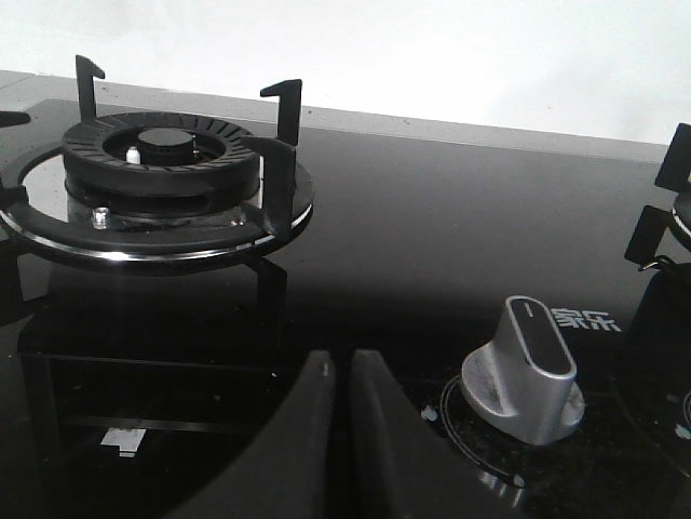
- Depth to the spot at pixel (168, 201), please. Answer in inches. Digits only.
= 11.1
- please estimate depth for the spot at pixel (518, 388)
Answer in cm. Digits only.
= 16.7
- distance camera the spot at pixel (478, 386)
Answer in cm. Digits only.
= 18.2
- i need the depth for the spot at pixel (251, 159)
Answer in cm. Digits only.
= 30.9
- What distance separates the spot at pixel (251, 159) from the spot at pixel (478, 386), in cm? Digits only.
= 18.8
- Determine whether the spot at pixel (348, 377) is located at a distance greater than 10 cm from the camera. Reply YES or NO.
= YES
